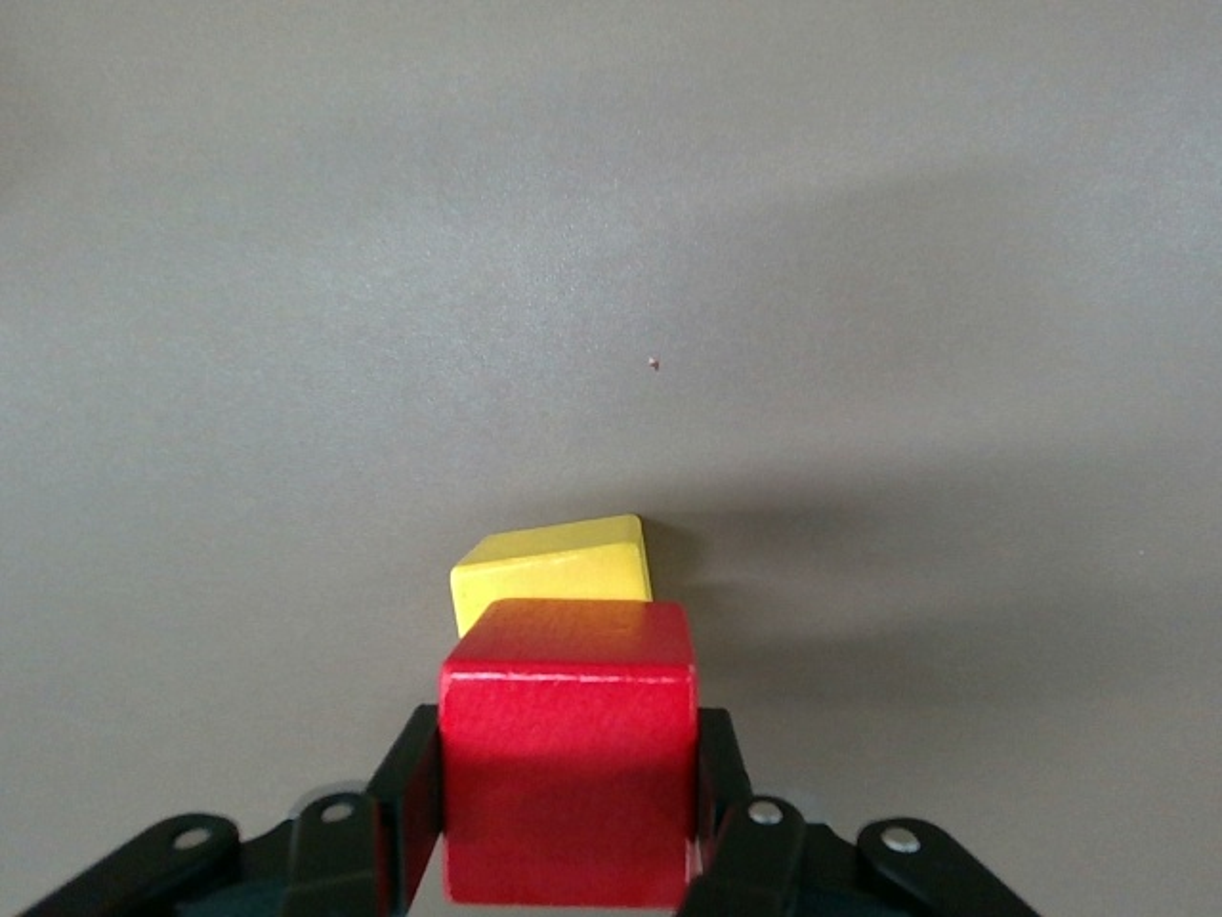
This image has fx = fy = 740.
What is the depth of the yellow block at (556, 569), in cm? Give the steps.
Real span: about 5.1 cm
Endpoints: (450, 590), (645, 553)
Apparent span = sqrt((645 - 450)^2 + (590 - 553)^2) = 198 px
Distance = focal length * real span / apparent span = 740 * 5.1 / 198 = 19.1 cm
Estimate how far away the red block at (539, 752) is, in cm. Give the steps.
Real span: about 4.9 cm
Endpoints: (442, 750), (696, 756)
Apparent span = sqrt((696 - 442)^2 + (756 - 750)^2) = 254 px
Distance = focal length * real span / apparent span = 740 * 4.9 / 254 = 14.3 cm
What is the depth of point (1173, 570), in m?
0.224
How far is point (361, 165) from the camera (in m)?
0.217
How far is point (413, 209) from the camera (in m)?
0.218
